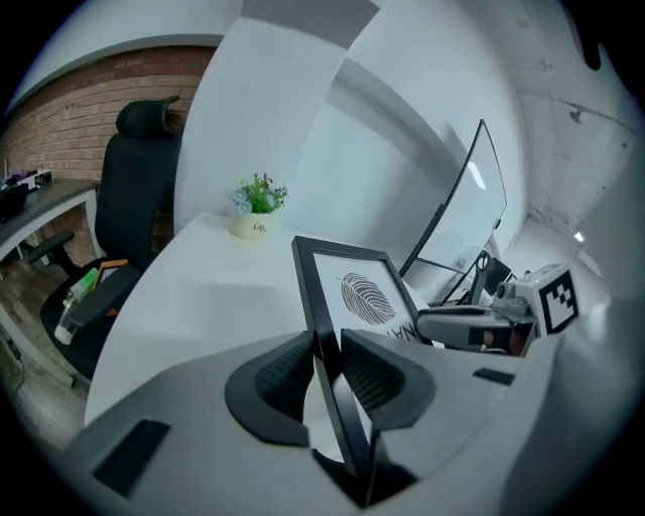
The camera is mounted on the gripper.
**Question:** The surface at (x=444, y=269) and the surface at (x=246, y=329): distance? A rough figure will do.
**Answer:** approx. 2173 millimeters

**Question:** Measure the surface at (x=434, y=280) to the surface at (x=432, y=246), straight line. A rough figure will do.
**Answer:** approx. 1253 millimeters

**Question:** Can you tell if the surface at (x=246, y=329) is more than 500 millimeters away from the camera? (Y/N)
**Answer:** N

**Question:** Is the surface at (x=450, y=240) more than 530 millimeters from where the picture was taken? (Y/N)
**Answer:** Y

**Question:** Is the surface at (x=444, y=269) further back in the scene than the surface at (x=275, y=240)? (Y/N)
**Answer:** Y

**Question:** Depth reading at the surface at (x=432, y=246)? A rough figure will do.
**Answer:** approx. 775 millimeters

